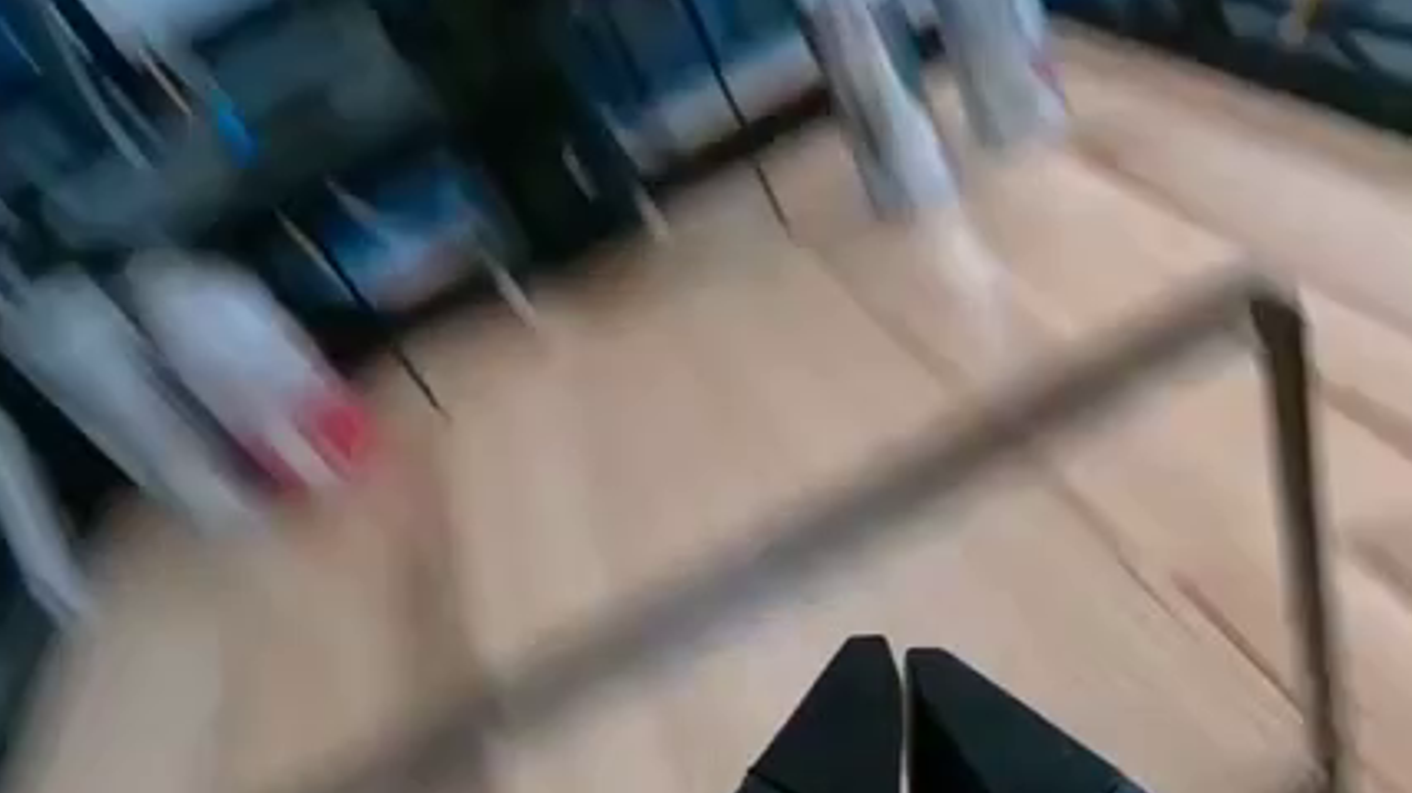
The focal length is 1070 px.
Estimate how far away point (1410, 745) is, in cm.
29.0
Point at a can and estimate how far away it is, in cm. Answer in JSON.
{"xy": [854, 18], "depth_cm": 54.1}
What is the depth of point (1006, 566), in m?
0.330
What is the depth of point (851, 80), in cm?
56.2
